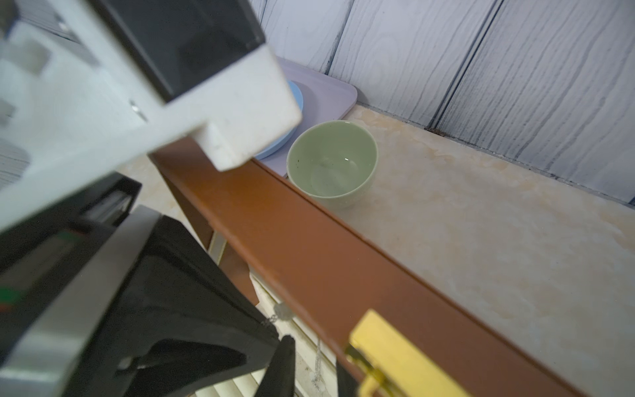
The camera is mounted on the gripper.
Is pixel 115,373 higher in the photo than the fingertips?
no
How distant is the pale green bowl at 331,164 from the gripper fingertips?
24.1 cm
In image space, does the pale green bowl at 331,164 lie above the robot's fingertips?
yes
